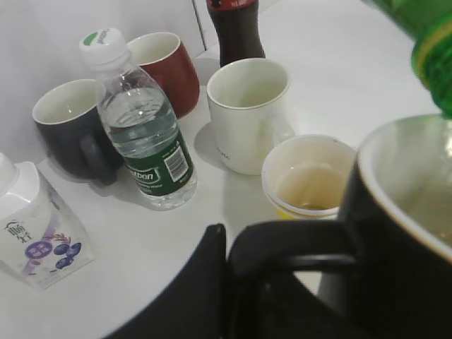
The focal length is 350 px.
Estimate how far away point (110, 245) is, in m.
0.33
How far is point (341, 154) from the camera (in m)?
0.27
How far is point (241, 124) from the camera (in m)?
0.31
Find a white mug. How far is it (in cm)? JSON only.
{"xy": [247, 114], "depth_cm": 30.3}
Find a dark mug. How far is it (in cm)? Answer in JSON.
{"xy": [71, 130], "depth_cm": 34.0}
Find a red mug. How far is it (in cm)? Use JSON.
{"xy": [166, 67], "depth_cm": 40.2}
